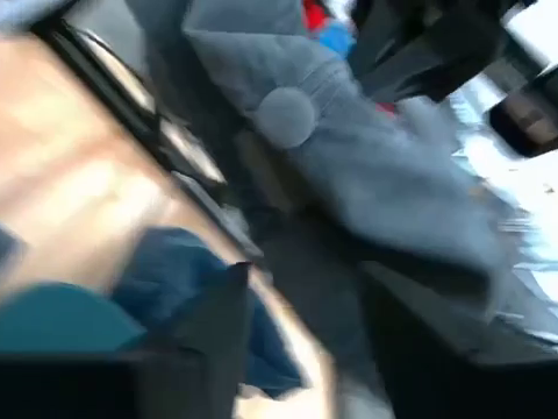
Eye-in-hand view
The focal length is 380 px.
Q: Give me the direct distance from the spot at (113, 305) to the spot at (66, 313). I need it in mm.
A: 23 mm
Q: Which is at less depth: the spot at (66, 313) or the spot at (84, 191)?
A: the spot at (66, 313)
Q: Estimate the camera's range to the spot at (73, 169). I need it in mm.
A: 432 mm
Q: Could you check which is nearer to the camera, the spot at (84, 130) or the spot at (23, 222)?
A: the spot at (23, 222)
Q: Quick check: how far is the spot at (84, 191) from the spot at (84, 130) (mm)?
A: 114 mm
